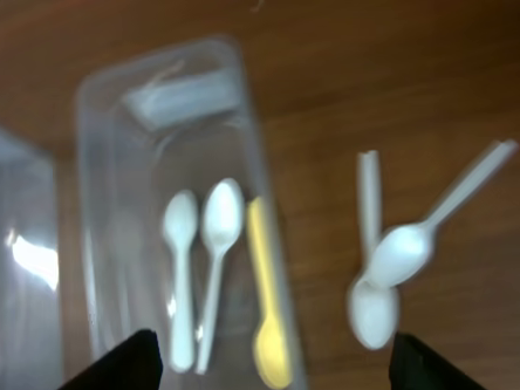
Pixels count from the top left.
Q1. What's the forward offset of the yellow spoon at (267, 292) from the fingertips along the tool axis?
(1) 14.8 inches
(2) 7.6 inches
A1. 2

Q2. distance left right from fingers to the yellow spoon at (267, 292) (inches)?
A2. 0.3 inches left

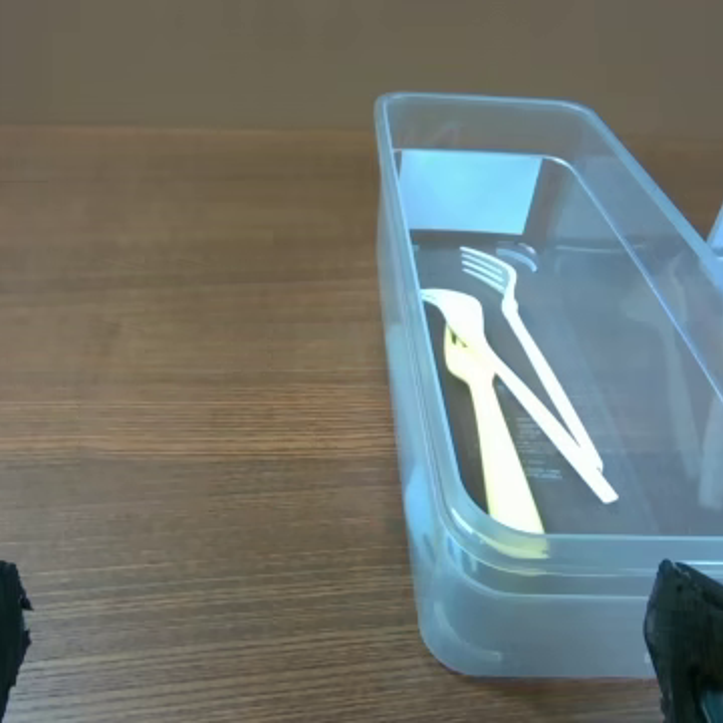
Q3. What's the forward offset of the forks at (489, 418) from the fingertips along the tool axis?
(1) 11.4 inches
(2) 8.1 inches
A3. 2

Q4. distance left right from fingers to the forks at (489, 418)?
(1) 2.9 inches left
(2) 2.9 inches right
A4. 2

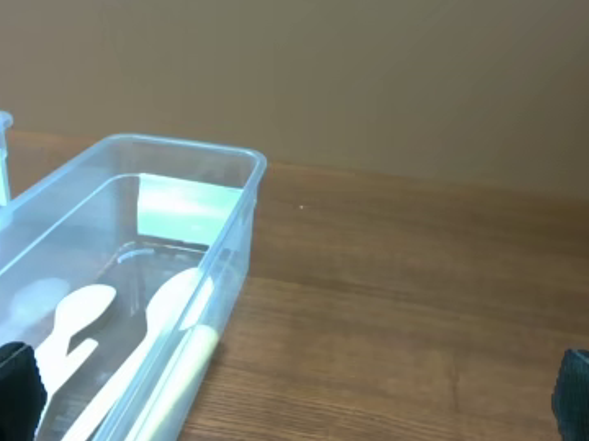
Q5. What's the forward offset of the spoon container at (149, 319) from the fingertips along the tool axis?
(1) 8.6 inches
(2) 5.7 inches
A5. 1

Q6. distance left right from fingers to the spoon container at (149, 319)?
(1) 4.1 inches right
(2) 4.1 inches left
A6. 2

